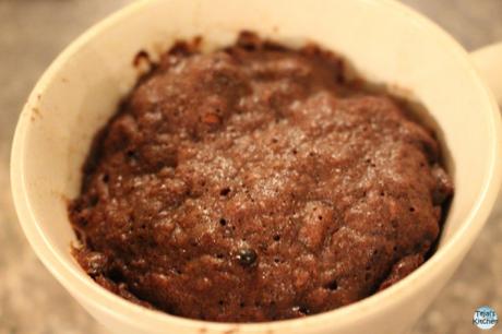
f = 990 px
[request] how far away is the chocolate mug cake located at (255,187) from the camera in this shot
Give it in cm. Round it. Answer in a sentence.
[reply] I'd say 19cm.
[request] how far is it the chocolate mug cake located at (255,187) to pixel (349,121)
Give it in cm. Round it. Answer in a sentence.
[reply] My estimate is 3cm.
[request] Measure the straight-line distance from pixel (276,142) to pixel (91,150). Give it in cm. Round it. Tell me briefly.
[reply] 4cm or so.
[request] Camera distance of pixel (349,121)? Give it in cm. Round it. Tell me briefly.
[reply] Approximately 21cm.
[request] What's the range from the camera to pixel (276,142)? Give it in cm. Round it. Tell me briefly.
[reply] Depth: 20cm.
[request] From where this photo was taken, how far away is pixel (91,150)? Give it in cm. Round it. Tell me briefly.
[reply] Roughly 21cm from the viewpoint.
